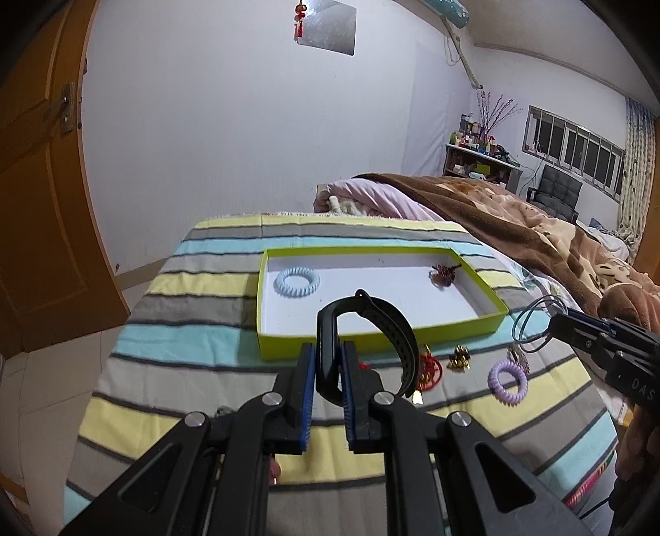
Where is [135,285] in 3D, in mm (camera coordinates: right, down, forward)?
(-992, 10, 1059)

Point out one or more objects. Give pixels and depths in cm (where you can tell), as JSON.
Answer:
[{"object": "striped desk", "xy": [198, 329], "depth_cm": 23.5}, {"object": "purple coil tie", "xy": [507, 381]}, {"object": "shallow lime-green box", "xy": [373, 342], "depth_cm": 21.9}, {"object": "pale blue coil hair tie", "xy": [296, 282]}]

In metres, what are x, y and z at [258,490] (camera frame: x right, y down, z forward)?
(-0.015, 0.046, 0.041)

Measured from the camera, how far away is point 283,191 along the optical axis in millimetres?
1376

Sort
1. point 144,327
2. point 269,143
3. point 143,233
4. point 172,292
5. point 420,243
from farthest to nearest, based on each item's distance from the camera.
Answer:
point 269,143, point 143,233, point 420,243, point 172,292, point 144,327

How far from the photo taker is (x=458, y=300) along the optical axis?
0.303 m

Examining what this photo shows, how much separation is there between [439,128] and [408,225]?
6.605 ft

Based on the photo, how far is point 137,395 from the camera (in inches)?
6.37

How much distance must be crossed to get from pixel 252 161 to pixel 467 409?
4.406 feet

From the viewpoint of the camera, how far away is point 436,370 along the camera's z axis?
21.3 cm

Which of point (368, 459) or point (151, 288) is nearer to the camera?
point (368, 459)

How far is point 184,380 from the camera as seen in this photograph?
0.186m

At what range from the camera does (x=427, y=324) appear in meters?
0.266

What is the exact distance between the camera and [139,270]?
105.4 cm

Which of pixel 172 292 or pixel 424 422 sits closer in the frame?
pixel 424 422

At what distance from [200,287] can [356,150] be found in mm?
1527

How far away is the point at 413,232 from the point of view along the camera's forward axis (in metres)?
0.465

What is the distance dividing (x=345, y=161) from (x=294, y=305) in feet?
4.799
